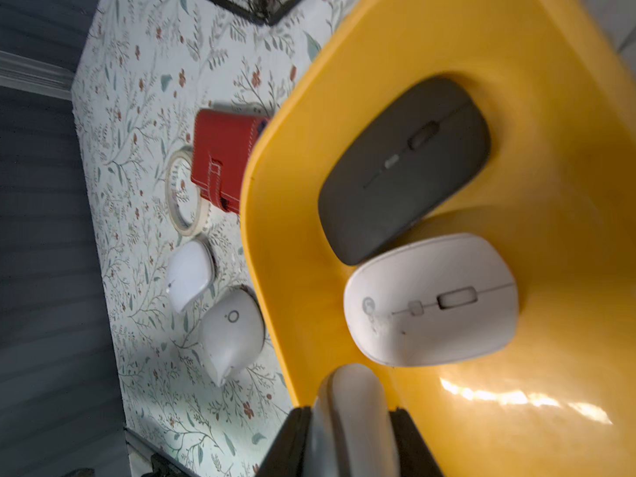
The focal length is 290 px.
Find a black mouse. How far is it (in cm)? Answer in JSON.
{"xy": [421, 150], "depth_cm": 14.0}
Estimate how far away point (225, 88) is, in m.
0.277
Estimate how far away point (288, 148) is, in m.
0.155
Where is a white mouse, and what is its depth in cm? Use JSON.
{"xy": [430, 299], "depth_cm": 13.9}
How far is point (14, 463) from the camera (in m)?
0.532
